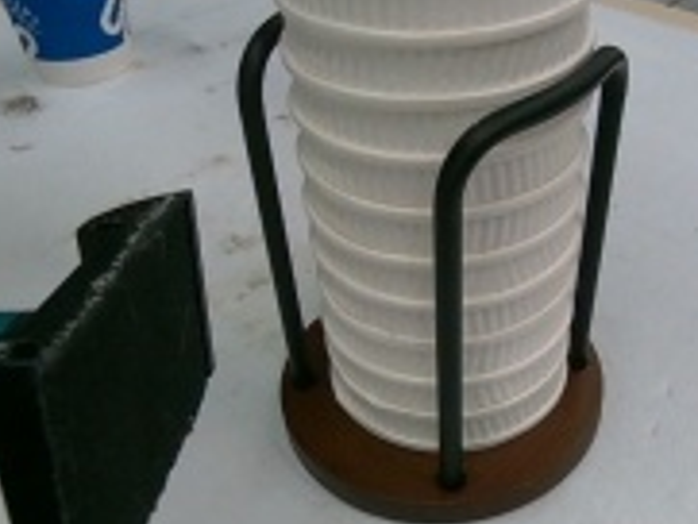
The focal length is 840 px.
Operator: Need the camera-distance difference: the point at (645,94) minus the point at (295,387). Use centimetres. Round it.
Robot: 17
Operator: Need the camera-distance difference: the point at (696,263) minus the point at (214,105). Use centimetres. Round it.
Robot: -15
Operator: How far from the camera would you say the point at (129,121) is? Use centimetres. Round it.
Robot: 47
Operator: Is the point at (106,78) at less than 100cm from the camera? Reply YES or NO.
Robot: YES.
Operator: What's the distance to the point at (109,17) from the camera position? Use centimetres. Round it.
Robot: 51
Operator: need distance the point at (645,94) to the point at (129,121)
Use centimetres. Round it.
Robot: 28
